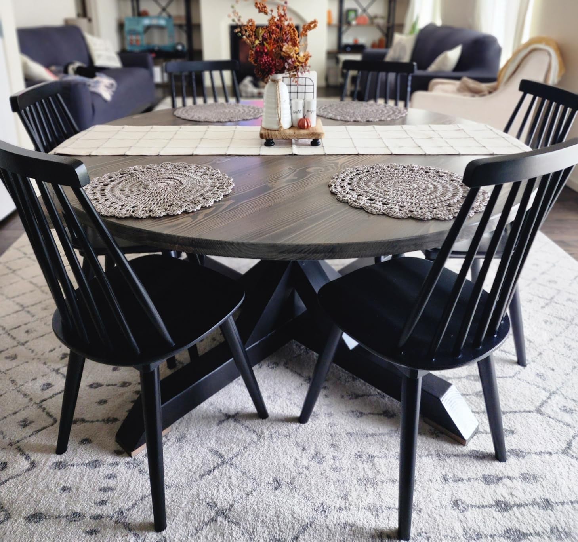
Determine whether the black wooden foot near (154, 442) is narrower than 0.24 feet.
Yes.
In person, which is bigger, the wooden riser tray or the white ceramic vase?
The wooden riser tray is bigger in reality.
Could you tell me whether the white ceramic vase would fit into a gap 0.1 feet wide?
No.
